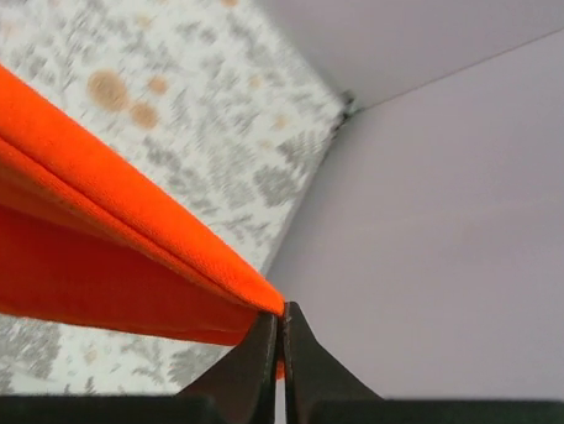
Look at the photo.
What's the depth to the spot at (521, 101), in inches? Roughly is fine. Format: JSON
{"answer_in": 20}
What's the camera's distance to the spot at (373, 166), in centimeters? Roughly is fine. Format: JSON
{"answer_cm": 62}
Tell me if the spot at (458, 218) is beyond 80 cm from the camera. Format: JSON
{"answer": false}
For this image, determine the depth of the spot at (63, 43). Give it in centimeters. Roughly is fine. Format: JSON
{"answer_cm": 46}
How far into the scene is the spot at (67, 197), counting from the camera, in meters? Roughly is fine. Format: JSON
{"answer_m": 0.10}
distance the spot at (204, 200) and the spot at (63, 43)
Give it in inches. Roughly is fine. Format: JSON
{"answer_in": 8}
